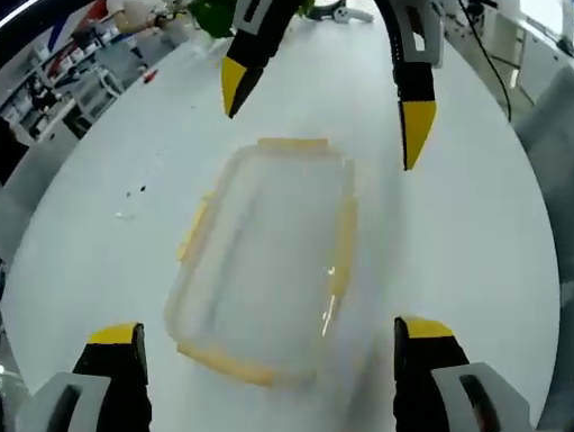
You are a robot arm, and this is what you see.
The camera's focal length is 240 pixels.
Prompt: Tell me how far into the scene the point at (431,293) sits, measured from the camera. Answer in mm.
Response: About 175 mm.

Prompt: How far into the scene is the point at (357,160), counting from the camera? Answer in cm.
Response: Roughly 26.7 cm from the viewpoint.

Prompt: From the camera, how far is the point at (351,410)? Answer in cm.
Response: Roughly 14.0 cm from the viewpoint.

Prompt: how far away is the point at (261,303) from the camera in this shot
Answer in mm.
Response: 205 mm, roughly.

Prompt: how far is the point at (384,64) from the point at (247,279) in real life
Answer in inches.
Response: About 18.3 in apart.

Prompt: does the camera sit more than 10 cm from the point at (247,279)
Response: yes

